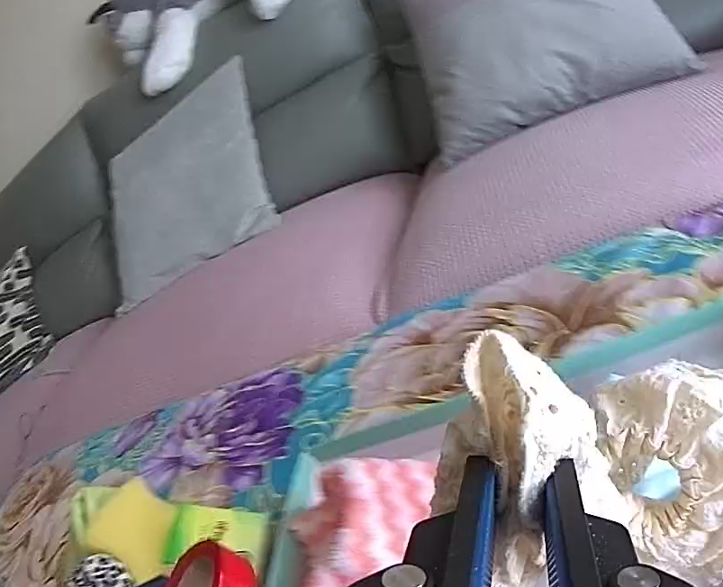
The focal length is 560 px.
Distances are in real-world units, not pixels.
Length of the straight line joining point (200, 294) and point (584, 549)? About 80.9 cm.
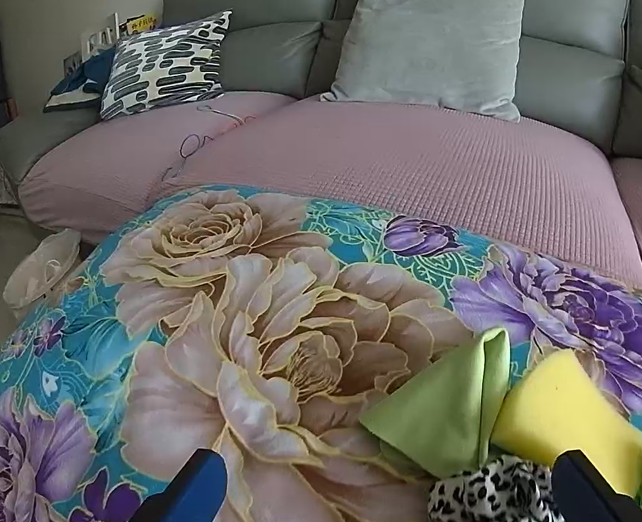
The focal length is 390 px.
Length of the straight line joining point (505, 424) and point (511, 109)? About 68.5 cm.
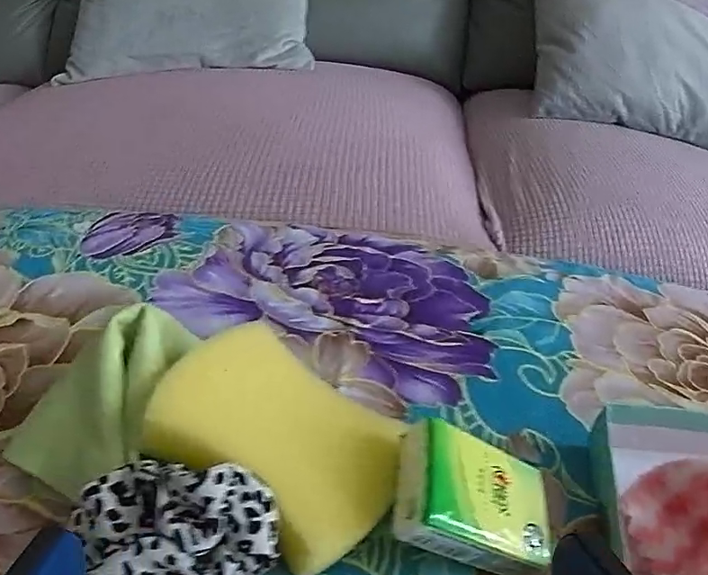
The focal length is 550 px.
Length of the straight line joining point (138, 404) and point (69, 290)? About 16.2 cm.
